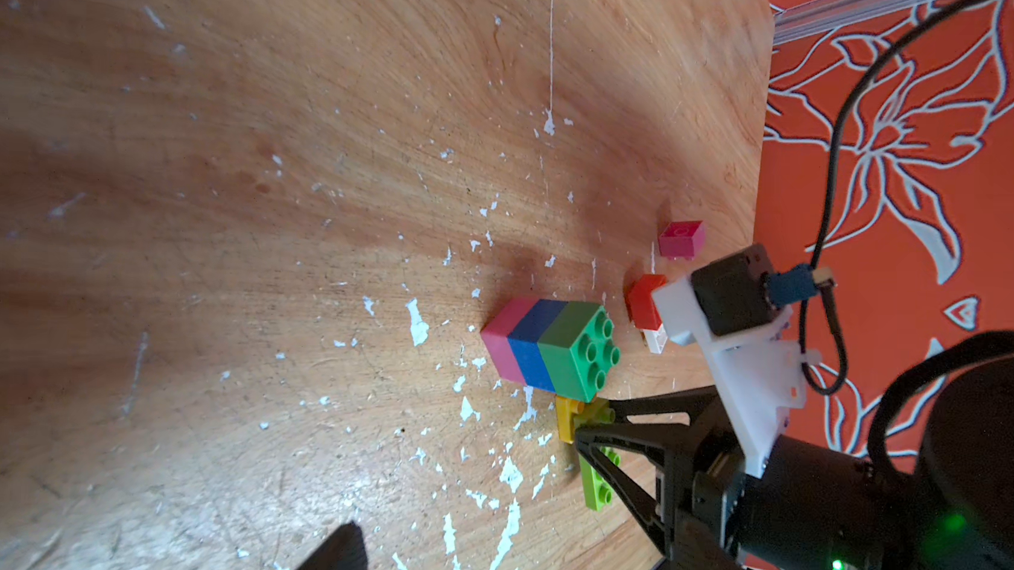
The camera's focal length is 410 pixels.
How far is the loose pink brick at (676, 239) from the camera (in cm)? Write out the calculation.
Real size ≈ 4.0 cm
Edges: (658, 240), (705, 239)
Size in pixels = √((705 − 658)² + (240 − 239)²) = 47 px
Distance = focal length × real size ÷ size in pixels = 410 × 4.0 ÷ 47 = 34.9 cm
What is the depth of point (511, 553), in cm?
24.6
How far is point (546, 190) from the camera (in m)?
0.244
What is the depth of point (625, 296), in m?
0.332
